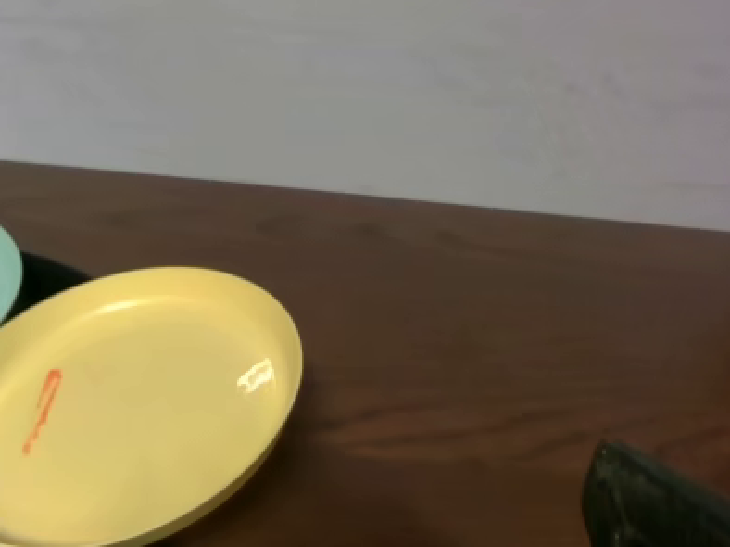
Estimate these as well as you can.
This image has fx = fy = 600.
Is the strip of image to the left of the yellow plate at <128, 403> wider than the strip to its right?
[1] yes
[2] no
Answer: 2
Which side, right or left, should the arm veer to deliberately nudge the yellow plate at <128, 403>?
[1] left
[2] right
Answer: 1
